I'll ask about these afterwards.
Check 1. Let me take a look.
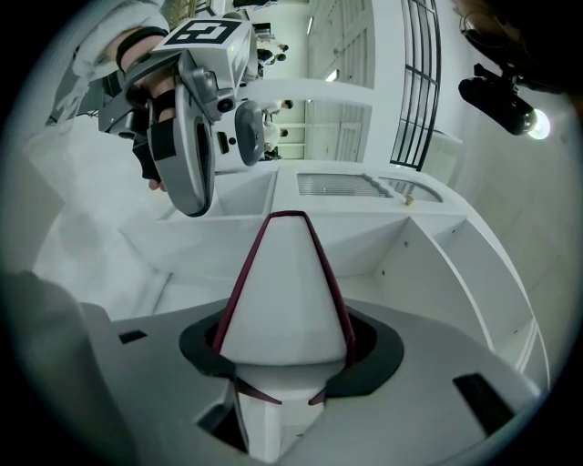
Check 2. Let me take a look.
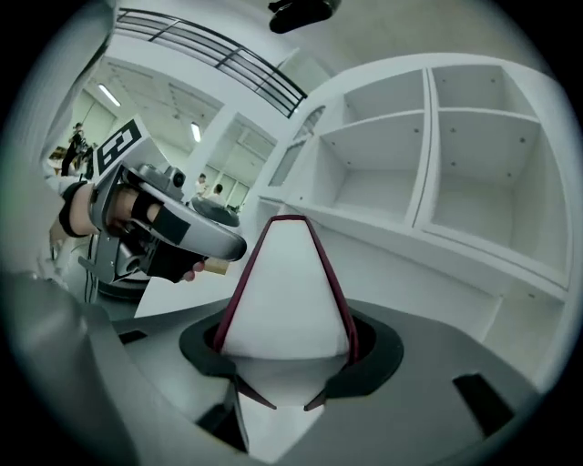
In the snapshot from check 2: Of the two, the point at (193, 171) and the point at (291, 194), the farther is the point at (193, 171).
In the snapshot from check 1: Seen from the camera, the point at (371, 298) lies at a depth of 35.8 cm.
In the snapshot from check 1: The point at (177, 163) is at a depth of 7.6 cm.
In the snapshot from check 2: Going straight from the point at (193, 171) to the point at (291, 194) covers 178.9 cm.
